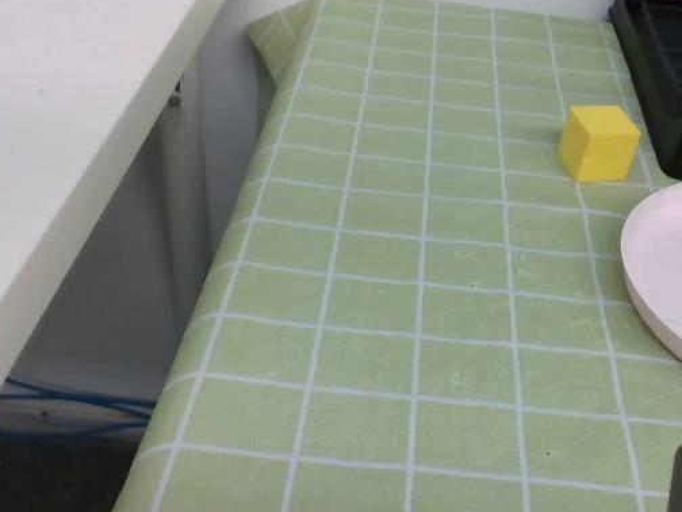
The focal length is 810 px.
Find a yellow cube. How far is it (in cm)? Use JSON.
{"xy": [601, 138], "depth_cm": 52.5}
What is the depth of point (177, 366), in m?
0.394
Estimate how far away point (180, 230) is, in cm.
95.1
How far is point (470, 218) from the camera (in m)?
0.501
